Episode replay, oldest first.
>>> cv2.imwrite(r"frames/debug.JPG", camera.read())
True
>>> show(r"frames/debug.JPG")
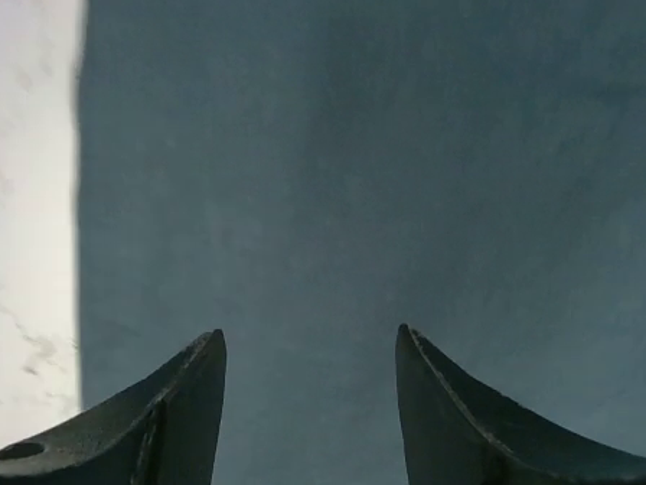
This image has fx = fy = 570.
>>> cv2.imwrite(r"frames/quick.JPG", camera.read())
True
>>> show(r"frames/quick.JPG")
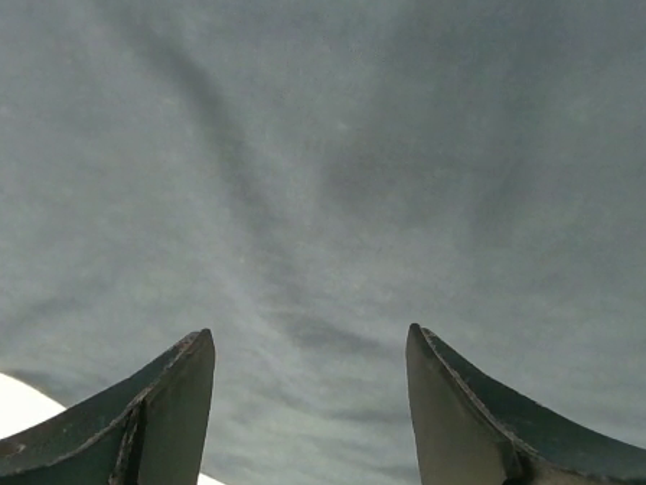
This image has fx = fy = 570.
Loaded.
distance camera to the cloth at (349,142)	17.7 centimeters.
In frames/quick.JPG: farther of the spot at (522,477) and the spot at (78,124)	The spot at (78,124).
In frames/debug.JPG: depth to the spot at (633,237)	24.0 centimeters.
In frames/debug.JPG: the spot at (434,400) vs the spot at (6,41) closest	The spot at (434,400).
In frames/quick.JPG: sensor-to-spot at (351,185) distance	18.3 centimeters.
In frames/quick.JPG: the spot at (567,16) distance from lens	14.3 centimeters.
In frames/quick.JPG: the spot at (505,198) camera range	16.8 centimeters.
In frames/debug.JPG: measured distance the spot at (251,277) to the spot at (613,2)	17.5 centimeters.
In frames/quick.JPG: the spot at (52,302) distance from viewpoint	25.9 centimeters.
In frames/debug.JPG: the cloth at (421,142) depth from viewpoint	22.7 centimeters.
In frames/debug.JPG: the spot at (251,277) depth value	25.2 centimeters.
